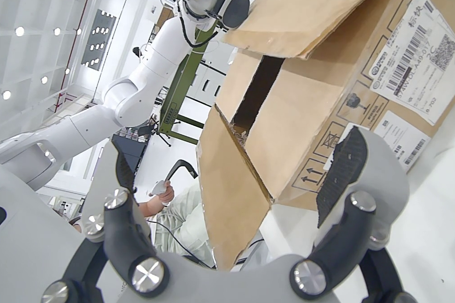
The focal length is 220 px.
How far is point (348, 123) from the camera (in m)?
0.184
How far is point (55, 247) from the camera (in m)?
0.313
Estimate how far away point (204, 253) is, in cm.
77.9
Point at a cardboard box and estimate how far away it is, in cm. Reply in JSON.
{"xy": [375, 43], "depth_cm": 15.9}
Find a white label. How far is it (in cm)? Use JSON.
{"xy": [421, 67], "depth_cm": 18.0}
